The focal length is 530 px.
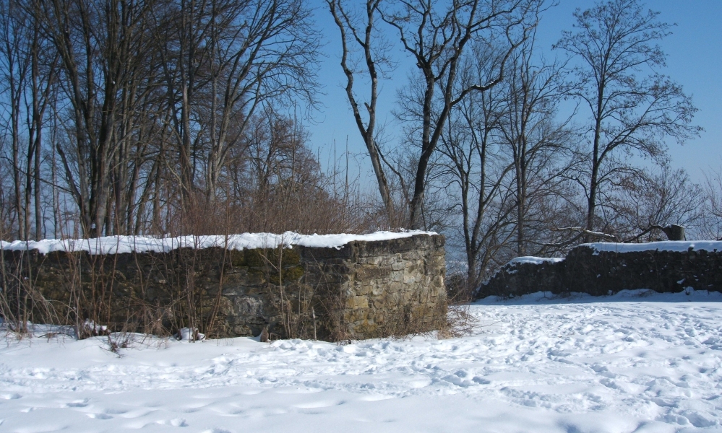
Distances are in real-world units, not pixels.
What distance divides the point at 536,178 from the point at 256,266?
17.7 meters

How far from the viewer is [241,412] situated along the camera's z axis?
354 cm

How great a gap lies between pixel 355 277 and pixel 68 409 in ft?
11.6

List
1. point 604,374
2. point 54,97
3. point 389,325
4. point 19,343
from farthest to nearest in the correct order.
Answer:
point 54,97
point 389,325
point 19,343
point 604,374

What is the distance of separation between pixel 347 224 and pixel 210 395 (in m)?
4.47

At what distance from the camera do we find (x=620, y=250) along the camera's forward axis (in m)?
11.7

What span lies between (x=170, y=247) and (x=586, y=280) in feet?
31.8

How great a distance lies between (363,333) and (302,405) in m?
2.91

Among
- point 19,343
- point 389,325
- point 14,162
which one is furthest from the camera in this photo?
point 14,162

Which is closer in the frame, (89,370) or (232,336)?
(89,370)

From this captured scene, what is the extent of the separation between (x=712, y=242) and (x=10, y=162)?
65.4 feet

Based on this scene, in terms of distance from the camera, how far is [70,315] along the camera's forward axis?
254 inches

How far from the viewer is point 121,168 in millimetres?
14914

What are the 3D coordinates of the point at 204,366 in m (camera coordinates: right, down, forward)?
(-1.51, 1.45, 5.14)

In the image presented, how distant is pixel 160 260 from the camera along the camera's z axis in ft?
20.7

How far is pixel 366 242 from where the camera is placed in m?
6.65

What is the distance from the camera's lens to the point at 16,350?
530 centimetres

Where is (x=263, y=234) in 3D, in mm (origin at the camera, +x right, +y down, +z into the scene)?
(-1206, 228, 6574)

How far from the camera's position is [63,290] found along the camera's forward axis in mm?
6562

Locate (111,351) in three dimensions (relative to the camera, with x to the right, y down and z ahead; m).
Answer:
(-2.54, 1.37, 5.41)

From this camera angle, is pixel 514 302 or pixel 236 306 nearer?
pixel 236 306

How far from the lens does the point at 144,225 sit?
7395 millimetres

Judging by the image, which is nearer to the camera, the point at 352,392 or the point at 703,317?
the point at 352,392
